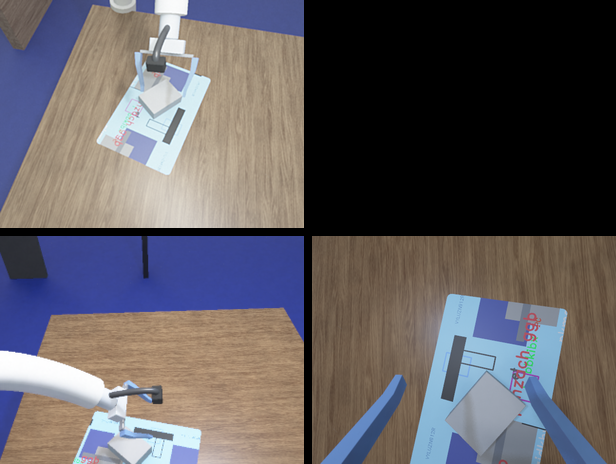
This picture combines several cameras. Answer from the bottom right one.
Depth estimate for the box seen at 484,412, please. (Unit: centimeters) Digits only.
19.4
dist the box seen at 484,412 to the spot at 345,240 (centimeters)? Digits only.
45.7
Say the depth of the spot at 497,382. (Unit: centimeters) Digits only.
19.4
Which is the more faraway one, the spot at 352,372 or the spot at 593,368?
spot at 352,372
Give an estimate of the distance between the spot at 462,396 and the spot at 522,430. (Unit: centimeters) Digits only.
10.8
